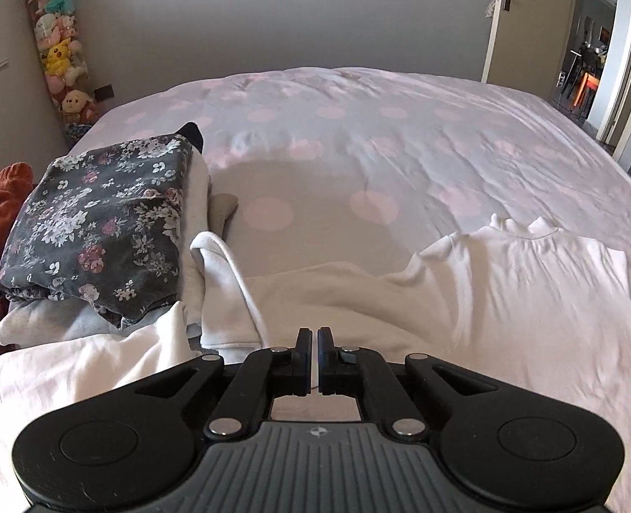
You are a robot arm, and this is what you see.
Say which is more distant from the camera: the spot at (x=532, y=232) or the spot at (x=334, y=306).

spot at (x=532, y=232)

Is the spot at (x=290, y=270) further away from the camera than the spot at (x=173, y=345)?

Yep

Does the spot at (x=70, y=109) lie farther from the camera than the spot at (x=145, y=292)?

Yep

